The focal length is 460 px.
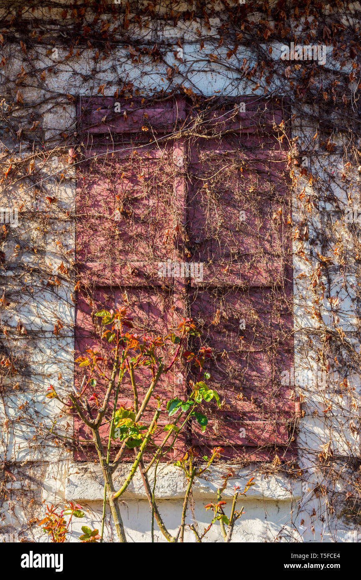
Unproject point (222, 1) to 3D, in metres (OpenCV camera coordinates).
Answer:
(0.39, -2.65, 4.25)

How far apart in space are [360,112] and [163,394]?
121 inches

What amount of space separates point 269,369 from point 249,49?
2.89 meters

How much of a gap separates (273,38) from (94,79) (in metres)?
1.68

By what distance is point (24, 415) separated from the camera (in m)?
3.96

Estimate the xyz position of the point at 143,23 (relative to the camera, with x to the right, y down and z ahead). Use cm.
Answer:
(-34, -245, 428)

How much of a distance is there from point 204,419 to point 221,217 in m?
1.93

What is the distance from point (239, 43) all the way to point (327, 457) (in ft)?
12.2

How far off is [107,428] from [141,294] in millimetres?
1153

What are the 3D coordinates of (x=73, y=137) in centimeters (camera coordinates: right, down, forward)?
(-97, -138, 420)

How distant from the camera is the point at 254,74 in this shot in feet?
13.7

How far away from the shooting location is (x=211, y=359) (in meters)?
3.96

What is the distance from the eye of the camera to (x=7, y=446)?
3.94 meters

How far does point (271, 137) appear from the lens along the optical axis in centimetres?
418

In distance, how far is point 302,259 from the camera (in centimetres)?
405

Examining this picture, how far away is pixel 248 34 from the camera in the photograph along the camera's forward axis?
4.25 metres

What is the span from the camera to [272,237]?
13.4ft

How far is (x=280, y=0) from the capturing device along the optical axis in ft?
13.8
